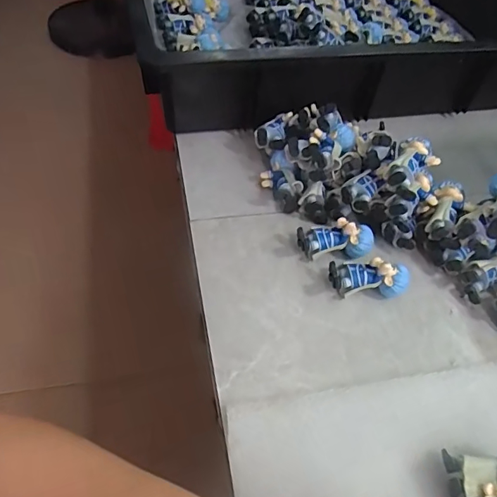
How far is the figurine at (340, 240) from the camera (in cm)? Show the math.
Edge pixels: (296, 240), (374, 237)
Real size ≈ 6.5 cm
Size in pixels = √((374 - 296)² + (240 - 237)²) = 78 px
Focal length ≈ 460 px
Distance = focal length · real size / size in pixels = 460 · 6.5 / 78 = 38.3 cm
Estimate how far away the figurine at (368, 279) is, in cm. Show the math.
Edge pixels: (328, 277), (409, 277)
Real size ≈ 6.4 cm
Size in pixels = 409 - 328 = 81 px
Distance = focal length · real size / size in pixels = 460 · 6.4 / 81 = 36.3 cm
